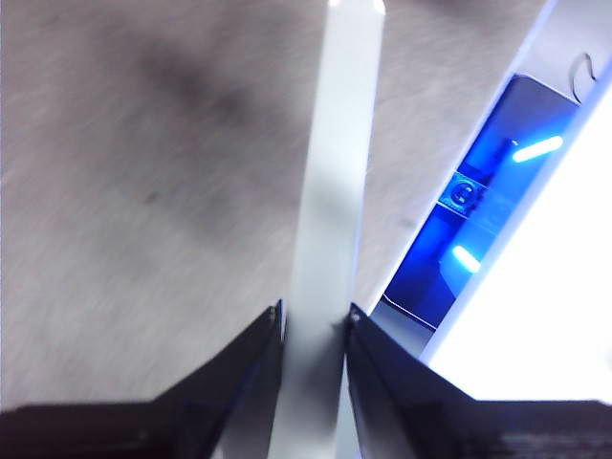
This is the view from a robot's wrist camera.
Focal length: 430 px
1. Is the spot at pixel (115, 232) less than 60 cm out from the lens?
Yep
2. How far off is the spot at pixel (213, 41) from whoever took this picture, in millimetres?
256 mm
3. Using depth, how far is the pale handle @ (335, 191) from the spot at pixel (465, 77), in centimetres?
17.0 cm
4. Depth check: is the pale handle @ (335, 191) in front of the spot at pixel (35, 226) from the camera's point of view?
Yep
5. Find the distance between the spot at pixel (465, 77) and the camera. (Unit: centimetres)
24.8 cm
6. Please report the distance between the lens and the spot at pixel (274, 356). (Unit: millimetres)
113 mm
